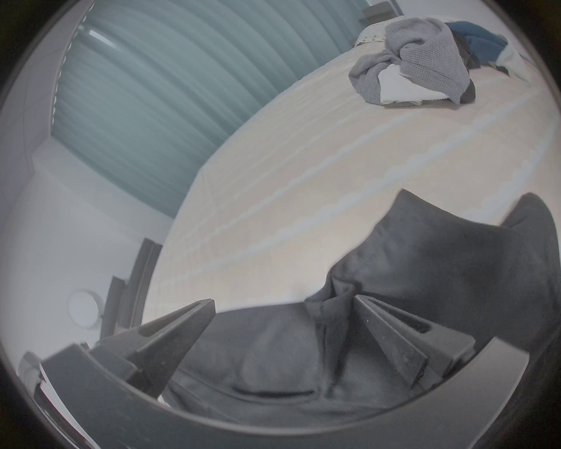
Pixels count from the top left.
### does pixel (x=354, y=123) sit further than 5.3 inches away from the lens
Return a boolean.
True

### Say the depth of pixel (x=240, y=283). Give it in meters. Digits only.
0.201

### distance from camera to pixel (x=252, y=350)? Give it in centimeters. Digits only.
12.8

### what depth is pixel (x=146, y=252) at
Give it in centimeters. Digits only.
151.8

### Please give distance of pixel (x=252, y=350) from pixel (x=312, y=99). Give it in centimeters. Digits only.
58.4

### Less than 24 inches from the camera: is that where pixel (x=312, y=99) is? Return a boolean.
True

